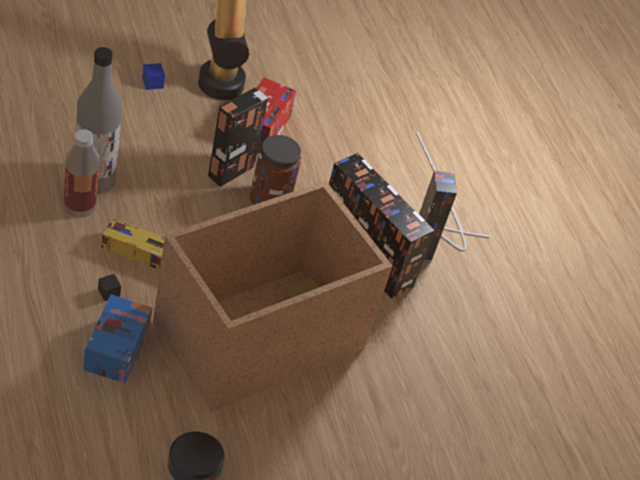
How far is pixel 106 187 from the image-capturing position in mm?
2356

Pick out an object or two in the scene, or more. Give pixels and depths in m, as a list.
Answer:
- box [237, 136]: 2.348 m
- can [196, 457]: 1.993 m

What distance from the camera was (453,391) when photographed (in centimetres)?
220.8

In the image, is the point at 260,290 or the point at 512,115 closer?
the point at 260,290

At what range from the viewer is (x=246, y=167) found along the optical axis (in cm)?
245.0

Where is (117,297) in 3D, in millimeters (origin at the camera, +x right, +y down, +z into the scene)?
(-330, 94, 2137)

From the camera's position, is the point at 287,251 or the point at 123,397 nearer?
the point at 123,397

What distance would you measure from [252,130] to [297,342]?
0.472 m

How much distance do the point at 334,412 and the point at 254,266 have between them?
28.5cm

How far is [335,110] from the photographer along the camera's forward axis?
8.596 feet

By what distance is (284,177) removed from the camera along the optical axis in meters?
2.327

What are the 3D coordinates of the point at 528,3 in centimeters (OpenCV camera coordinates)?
(47.3, -53.6, 297.5)

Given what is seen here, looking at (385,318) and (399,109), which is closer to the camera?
(385,318)

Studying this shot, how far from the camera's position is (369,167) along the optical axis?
2.306 metres

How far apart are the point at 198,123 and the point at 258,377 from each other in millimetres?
631

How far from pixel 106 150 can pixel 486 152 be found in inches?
30.71

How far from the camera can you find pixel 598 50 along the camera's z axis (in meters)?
2.906

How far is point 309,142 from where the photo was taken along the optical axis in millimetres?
2546
